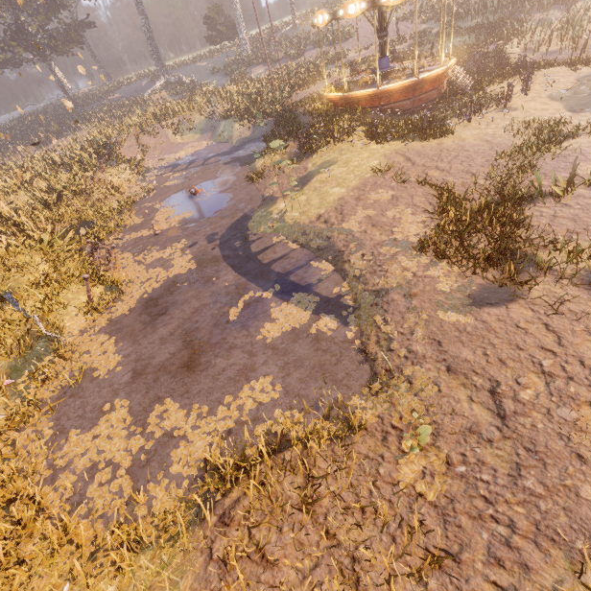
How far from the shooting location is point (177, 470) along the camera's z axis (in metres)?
5.39

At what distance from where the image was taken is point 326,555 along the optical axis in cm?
377

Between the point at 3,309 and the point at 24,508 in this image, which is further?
the point at 3,309

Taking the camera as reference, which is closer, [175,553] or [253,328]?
[175,553]

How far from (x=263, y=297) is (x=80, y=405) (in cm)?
491

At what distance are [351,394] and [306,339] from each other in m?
1.71

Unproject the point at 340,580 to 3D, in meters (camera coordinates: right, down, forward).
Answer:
(0.52, 3.30, 3.58)

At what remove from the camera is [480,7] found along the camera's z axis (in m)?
26.8

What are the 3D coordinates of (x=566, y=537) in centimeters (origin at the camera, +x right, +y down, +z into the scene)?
(286, 256, 325)

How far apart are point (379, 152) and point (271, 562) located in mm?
13733

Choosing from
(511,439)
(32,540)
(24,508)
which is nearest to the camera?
(511,439)

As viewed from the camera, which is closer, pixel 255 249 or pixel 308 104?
pixel 255 249

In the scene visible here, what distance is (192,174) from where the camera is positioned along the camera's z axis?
19247 millimetres

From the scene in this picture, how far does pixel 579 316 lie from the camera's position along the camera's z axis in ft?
17.0

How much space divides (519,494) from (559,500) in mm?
380

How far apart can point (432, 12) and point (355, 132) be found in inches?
1208

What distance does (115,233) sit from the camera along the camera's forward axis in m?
14.6

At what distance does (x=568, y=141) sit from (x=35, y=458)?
16.8 metres

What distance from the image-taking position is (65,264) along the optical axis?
446 inches

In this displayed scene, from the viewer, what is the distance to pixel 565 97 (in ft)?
42.2

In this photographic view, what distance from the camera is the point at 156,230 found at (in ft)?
43.7

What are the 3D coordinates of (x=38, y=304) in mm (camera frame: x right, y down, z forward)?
(-8244, 288, 9912)

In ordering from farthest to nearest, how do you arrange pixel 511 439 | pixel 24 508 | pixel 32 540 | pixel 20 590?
pixel 24 508, pixel 32 540, pixel 20 590, pixel 511 439
